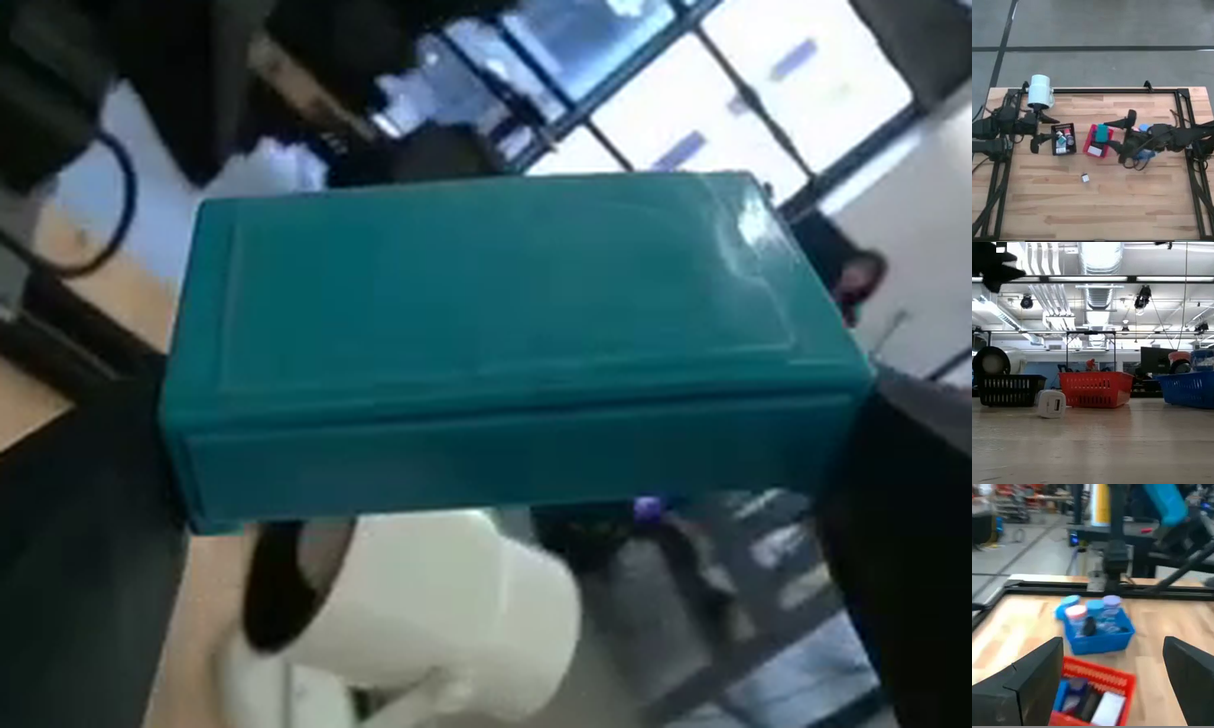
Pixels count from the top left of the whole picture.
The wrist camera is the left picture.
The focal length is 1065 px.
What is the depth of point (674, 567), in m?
3.450
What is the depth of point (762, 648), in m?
3.044
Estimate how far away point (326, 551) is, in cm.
50.9
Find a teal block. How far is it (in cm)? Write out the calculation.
Pixel: (505, 349)
Edge pixels: (166, 368), (841, 323)
Span in pixels = sqrt((841 - 166)^2 + (368 - 323)^2) = 676 px
True span: about 6.2 cm
Depth = focal length * true span / span in pixels = 1065 * 6.2 / 676 = 9.8 cm
